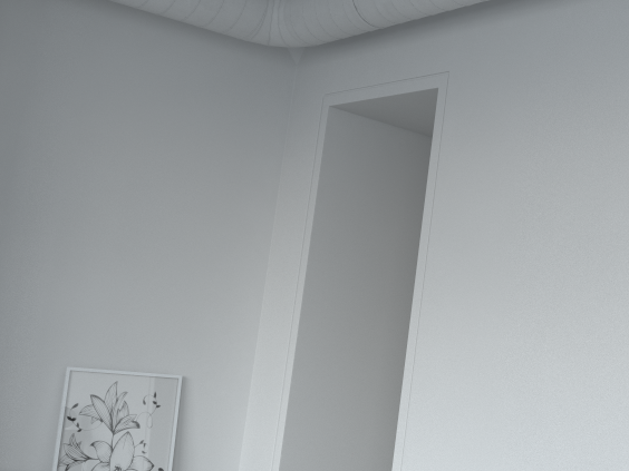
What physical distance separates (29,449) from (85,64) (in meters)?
1.95

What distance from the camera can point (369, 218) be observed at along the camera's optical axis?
5595mm

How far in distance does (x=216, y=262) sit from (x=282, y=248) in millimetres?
376

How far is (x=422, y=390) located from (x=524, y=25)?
65.5 inches

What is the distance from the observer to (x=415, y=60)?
15.8ft

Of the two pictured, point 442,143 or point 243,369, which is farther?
point 243,369

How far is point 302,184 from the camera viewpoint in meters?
5.53

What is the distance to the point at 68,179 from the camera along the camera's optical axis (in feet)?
16.6

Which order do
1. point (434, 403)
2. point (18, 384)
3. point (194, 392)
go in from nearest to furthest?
point (434, 403)
point (18, 384)
point (194, 392)

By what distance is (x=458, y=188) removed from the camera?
440 cm

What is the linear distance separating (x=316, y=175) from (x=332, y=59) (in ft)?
2.15

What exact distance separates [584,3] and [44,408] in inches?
127

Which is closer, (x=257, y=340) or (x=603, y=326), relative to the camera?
(x=603, y=326)

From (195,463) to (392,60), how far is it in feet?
7.94

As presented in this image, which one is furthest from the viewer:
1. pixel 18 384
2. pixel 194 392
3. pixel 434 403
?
pixel 194 392

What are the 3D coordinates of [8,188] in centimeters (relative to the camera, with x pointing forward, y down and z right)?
(490, -23, -150)

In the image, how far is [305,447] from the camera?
539 cm

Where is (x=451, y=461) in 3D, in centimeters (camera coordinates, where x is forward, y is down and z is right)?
(419, 95, 57)

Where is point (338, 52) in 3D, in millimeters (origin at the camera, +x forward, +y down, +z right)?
(5421, -1012, 132)

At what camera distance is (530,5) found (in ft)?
13.7

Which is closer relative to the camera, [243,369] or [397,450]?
[397,450]

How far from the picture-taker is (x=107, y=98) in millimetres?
5168

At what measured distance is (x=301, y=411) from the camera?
5375 mm
